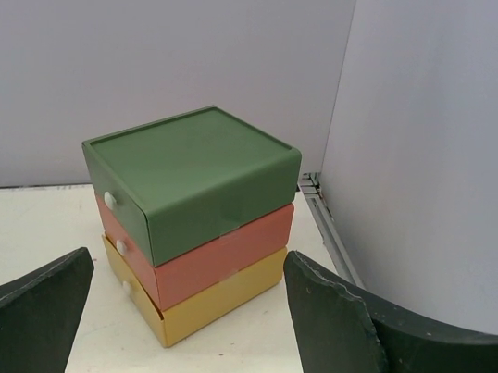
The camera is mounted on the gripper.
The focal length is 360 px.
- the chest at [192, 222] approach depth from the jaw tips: 14.9 cm
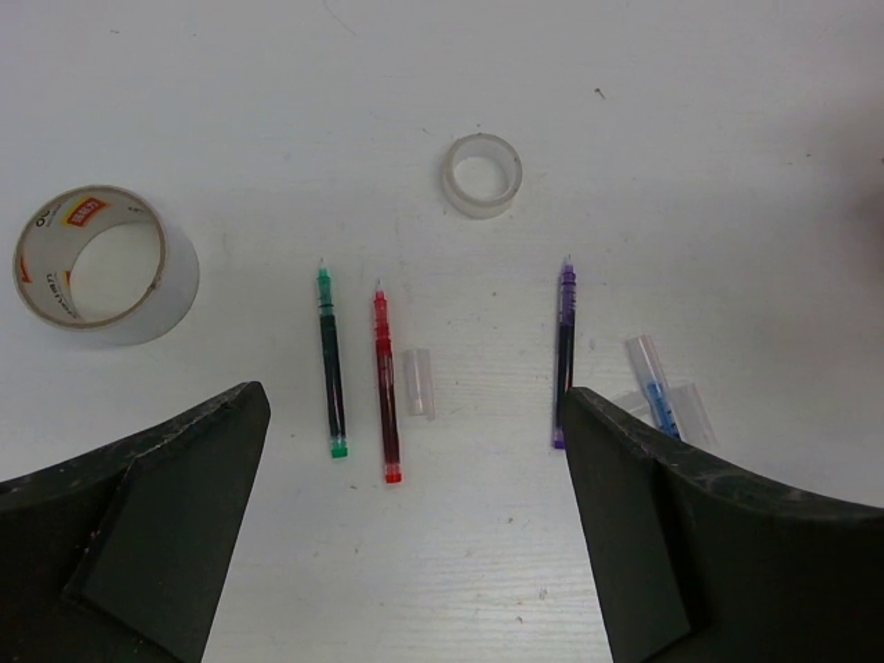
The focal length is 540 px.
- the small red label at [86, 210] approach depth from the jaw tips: 17.4 cm
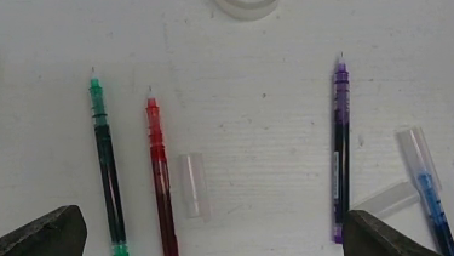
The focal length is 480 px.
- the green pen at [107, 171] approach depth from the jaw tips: 10.1 cm
